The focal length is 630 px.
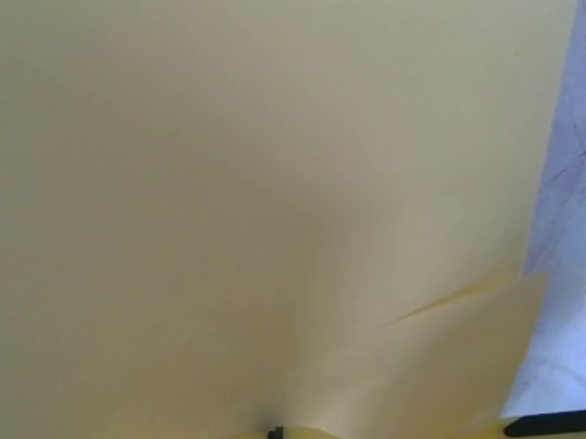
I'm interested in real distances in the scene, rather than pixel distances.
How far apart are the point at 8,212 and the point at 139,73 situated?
17 mm

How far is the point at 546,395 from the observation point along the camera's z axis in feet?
0.555

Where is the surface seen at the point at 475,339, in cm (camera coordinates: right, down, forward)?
(3.6, 2.4, 12.6)

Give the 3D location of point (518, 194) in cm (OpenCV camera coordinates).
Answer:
(4.1, -0.4, 11.5)

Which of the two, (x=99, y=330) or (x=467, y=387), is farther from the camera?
(x=467, y=387)

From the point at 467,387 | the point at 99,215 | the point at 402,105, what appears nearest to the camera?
the point at 99,215

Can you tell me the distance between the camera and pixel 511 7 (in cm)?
9.1

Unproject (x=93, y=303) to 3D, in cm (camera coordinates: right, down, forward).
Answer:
(-2.0, 0.9, 6.3)

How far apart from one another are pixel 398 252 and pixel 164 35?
0.052m

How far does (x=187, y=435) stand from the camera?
8.0cm

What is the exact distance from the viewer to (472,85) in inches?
3.63

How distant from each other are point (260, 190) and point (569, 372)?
0.450 feet

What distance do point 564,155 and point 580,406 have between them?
10.9 cm

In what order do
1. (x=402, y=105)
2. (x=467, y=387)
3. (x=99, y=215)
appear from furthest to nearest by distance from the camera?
(x=467, y=387) → (x=402, y=105) → (x=99, y=215)

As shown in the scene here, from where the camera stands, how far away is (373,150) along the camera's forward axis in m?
0.083

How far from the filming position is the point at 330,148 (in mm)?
78

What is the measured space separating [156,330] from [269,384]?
0.077ft

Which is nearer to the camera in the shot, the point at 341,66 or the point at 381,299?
the point at 341,66

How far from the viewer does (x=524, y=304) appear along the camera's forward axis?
13.6cm

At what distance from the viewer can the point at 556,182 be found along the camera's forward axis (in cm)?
12.3

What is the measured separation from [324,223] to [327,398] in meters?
0.032

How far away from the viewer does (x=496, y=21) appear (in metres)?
0.090
